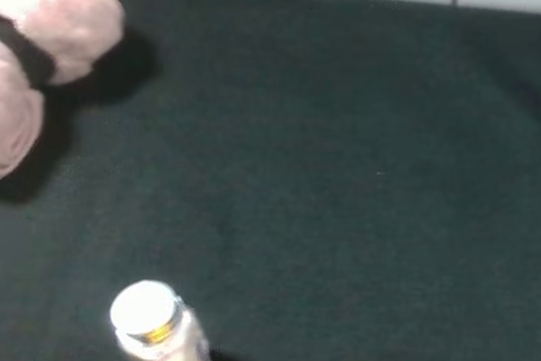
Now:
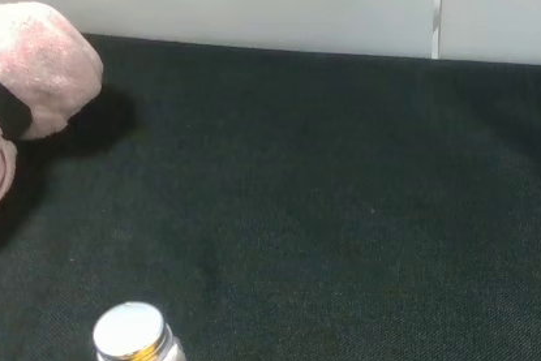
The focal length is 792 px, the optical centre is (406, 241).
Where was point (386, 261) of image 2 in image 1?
[391, 227]
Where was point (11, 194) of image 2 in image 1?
[39, 143]
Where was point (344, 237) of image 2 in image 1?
[353, 200]
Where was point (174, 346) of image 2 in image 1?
[186, 317]
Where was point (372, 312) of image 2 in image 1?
[375, 278]
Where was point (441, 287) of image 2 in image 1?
[441, 256]
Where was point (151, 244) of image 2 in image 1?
[170, 199]
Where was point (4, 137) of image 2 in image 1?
[31, 87]
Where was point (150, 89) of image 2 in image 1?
[171, 32]
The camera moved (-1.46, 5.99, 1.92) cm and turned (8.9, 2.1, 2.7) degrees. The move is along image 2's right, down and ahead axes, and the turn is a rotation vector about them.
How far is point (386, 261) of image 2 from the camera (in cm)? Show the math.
Match in image 1: (391, 227)
Lens distortion: small
Without the rotation = (391, 227) rotated by (-8.9, -2.1, -2.7) degrees = (364, 352)
Shift in y = 352 − 261 = 91 px
Pixels from centre = 352 − 241 = 111 px
Depth = (focal length × move down − pixels from centre × move ahead) / shift = (792 × 5.99 − 111 × 1.92) / 91 = (4744.08 − 213.12) / 91 = 4530.96 / 91 = 49.8 cm
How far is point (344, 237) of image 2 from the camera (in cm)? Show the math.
Match in image 1: (353, 200)
Lens distortion: small
Without the rotation = (353, 200) rotated by (-8.9, -2.1, -2.7) degrees = (324, 327)
Shift in y = 327 − 237 = 90 px
Pixels from centre = 327 − 241 = 86 px
Depth = (focal length × move down − pixels from centre × move ahead) / shift = (792 × 5.99 − 86 × 1.92) / 90 = (4744.08 − 165.12) / 90 = 4578.96 / 90 = 50.9 cm
